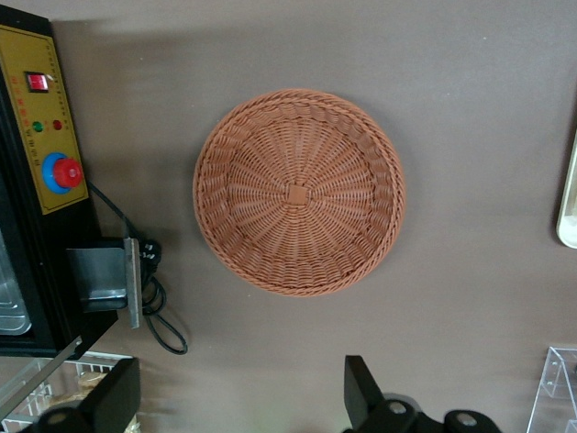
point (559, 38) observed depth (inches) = 17
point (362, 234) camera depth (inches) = 21
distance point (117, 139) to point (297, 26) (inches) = 12
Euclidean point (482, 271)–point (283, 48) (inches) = 17
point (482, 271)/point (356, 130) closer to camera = point (356, 130)
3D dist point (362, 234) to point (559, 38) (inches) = 14
